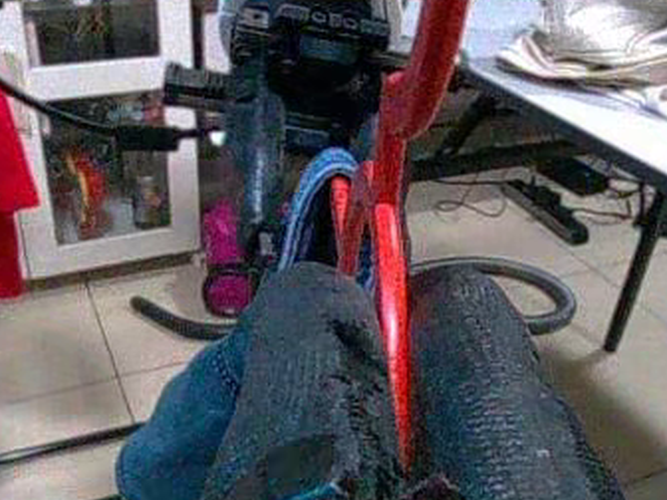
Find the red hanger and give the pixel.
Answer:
(398, 237)

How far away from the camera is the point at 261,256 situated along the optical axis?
19.8 cm

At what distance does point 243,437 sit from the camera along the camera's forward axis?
0.07 meters

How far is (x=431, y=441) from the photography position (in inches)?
2.65

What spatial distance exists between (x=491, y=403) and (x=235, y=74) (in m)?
0.18

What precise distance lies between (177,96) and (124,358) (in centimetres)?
122.4

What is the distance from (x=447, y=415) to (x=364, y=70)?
0.615ft

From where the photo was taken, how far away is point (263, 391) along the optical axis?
0.07 metres

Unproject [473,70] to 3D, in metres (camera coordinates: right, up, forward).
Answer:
(0.138, 0.179, 0.794)

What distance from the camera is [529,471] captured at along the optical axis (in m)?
0.06

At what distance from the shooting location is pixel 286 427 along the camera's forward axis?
2.54 inches

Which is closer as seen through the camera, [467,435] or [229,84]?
[467,435]

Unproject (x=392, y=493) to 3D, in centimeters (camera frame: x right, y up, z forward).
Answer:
(0.4, -1.9, 6.2)

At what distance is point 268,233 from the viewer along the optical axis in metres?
0.20

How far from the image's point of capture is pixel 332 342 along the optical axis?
7.2 centimetres
